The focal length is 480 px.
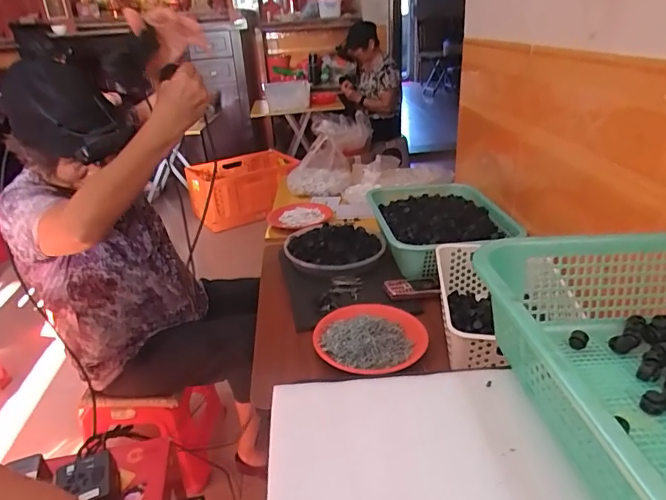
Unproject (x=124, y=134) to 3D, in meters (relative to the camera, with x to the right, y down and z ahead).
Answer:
(-0.345, -0.192, 0.797)

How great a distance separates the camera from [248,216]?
8.895 feet

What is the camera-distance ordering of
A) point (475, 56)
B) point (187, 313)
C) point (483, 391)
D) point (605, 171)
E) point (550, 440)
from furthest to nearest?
point (475, 56) → point (187, 313) → point (605, 171) → point (483, 391) → point (550, 440)

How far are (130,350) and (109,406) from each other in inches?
7.18

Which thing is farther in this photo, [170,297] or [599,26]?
[170,297]

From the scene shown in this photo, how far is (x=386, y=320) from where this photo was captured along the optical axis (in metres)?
0.883

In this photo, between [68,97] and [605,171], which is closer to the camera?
[68,97]

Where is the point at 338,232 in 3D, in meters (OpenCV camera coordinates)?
(0.014, -0.043, 1.160)

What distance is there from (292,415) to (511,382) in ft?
0.665

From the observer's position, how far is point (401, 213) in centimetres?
127.2

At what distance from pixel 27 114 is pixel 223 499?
0.890m

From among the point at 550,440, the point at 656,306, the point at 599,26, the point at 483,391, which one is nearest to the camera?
the point at 550,440

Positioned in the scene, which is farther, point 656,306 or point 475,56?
point 475,56

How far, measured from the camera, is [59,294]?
998 mm

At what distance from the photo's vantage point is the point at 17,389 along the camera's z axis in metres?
1.620

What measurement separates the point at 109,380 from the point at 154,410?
13.1 cm

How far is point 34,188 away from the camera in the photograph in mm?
880

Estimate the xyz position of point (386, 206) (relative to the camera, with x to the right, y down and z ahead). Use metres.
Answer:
(0.147, -0.121, 1.337)

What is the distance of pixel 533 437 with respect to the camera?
38.9 cm

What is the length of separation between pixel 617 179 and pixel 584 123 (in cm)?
17.7

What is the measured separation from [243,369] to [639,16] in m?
0.995

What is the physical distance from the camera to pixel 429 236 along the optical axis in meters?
1.134

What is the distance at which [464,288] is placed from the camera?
0.987 metres
